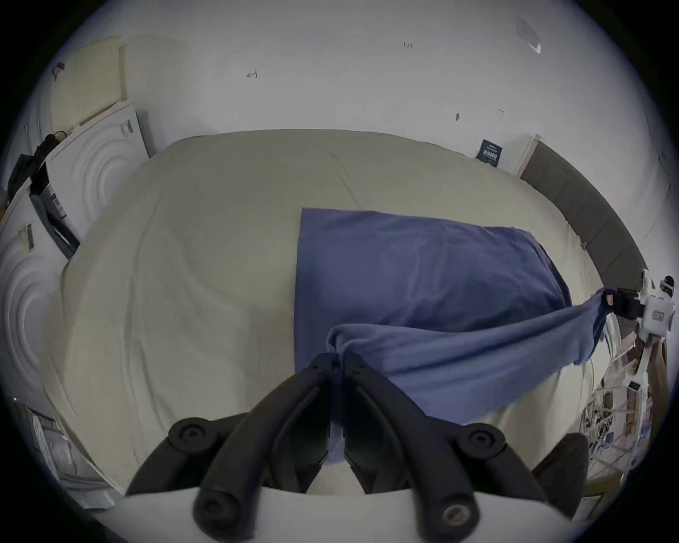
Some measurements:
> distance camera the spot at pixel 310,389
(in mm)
roughly 78 mm
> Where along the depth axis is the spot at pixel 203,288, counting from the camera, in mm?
roughly 228 mm
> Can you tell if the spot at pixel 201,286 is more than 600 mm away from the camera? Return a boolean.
false
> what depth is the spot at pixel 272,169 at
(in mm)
roughly 424 mm
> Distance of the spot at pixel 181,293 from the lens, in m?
roughly 0.218 m
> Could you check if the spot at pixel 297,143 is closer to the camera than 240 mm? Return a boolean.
false
